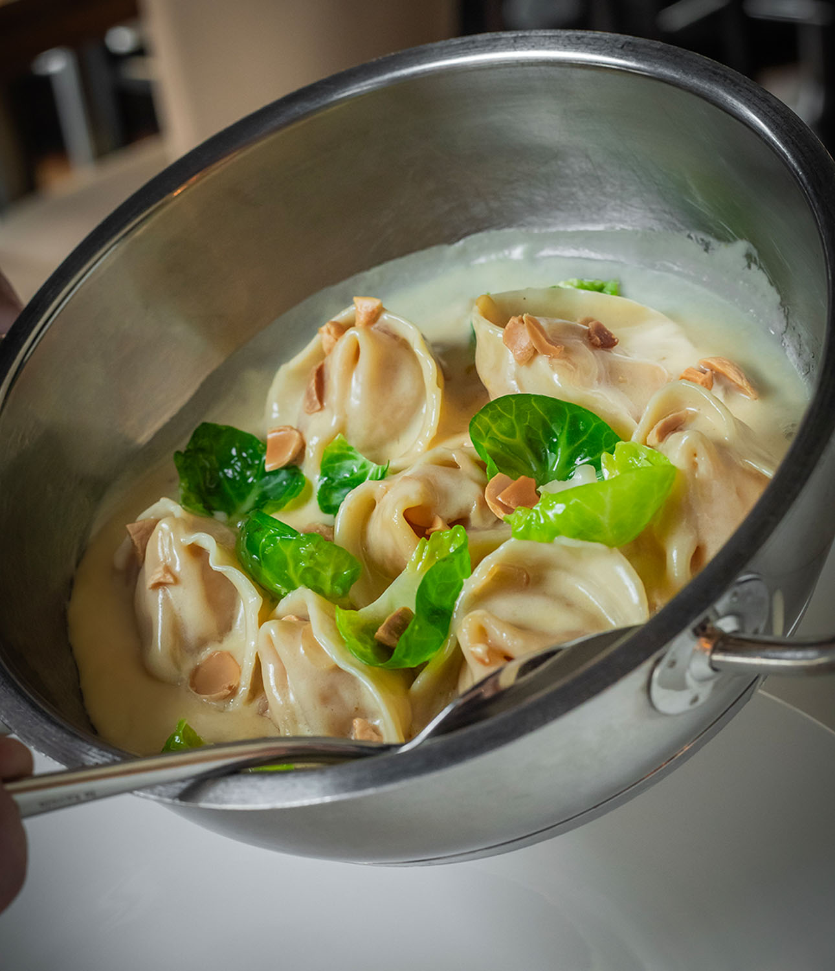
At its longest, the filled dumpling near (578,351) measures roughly 6.3 centimetres.
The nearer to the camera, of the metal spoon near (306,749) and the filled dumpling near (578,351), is the metal spoon.
